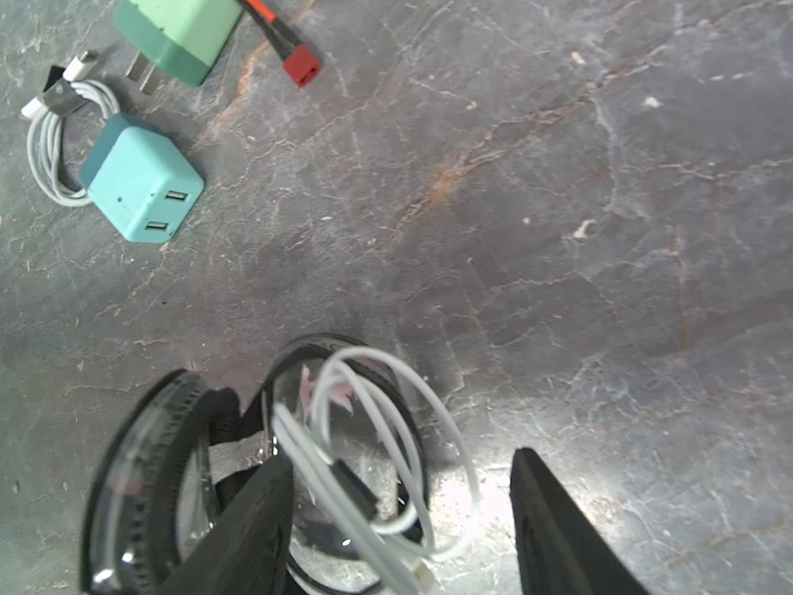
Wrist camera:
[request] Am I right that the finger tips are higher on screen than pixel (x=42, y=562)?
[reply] Yes.
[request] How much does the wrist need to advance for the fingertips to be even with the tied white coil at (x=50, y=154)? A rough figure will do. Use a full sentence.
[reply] The along-axis distance from the fingertips to the tied white coil at (x=50, y=154) works out to 17 cm.
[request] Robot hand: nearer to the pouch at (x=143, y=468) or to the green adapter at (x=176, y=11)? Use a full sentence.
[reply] For the pouch at (x=143, y=468) versus the green adapter at (x=176, y=11), the item nearer the tool tip is the pouch.
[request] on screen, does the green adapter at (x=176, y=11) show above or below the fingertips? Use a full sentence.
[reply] The green adapter at (x=176, y=11) appears above the fingertips in the image.
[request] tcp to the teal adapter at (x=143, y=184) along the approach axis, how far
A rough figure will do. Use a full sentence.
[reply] The forward distance from the fingertips along the gripper's axis to the teal adapter at (x=143, y=184) is 11 cm.
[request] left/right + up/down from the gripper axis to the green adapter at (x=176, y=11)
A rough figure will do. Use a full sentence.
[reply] To center the green adapter at (x=176, y=11) on the tool axis, the gripper moves 10 cm left and 11 cm up.
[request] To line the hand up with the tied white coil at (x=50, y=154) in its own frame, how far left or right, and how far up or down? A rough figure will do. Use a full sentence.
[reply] To center the tied white coil at (x=50, y=154) on the tool axis, the gripper moves 21 cm left and 4 cm up.
